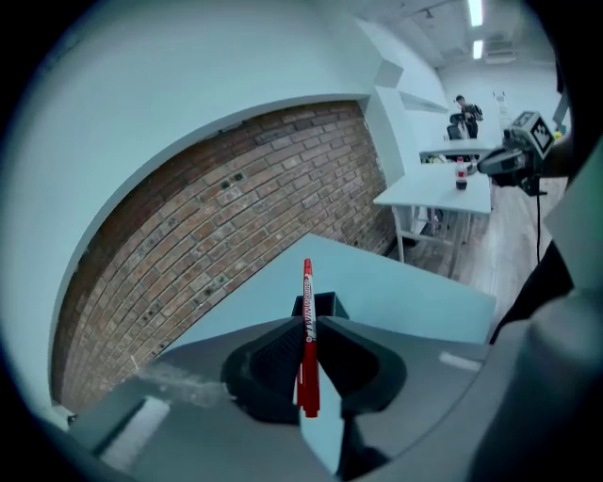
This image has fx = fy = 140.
Q1. What's the depth of the spot at <429, 253> in this frame?
A1. approx. 41.6in

Q2. Depth reading at the spot at <196, 287>?
A2. approx. 22.5in

Q3. Report the point-to-point distance between the spot at <429, 253> and the spot at <234, 303>.
A3. approx. 60.8in

Q4. Along the viewing direction, how far away is the spot at <234, 303>?
A4. approx. 22.8in

Q5. Roughly how far is the spot at <196, 287> from the spot at <275, 293> in the actual scene?
A5. approx. 16.1in

Q6. What is the true 3D distance from the spot at <275, 168> to the spot at <235, 155>?
A6. approx. 7.8in

Q7. How much further from the camera does the spot at <246, 267> appear to be than the spot at <235, 155>?
A7. approx. 5.6in

Q8. Which is nearest the camera out of the spot at <275, 168> and the spot at <275, 293>?
A8. the spot at <275, 293>

